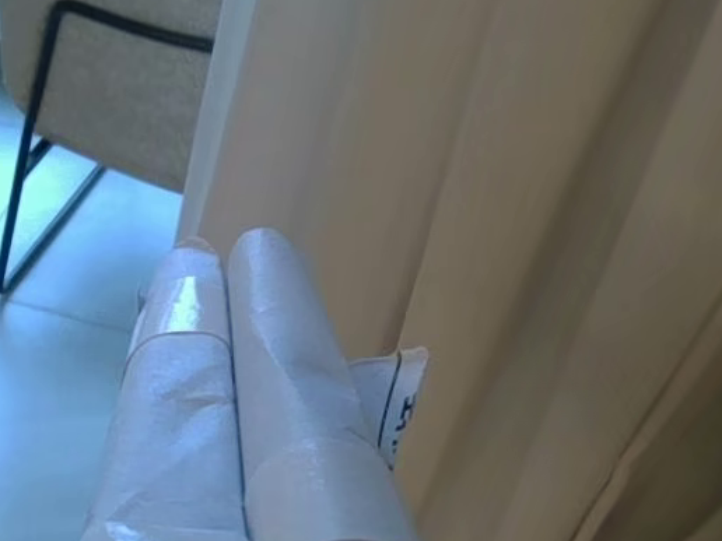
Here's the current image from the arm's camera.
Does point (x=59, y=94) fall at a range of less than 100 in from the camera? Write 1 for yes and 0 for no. 1
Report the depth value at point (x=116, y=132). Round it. about 139 cm
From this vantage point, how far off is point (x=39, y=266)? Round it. about 174 cm
